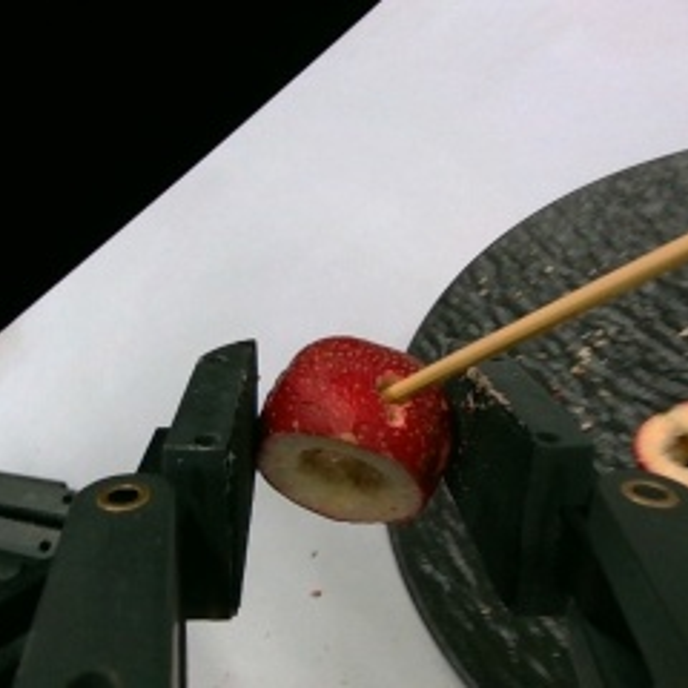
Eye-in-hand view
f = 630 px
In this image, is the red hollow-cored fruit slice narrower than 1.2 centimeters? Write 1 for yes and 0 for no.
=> 0
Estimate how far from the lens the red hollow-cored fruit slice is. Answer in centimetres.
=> 8
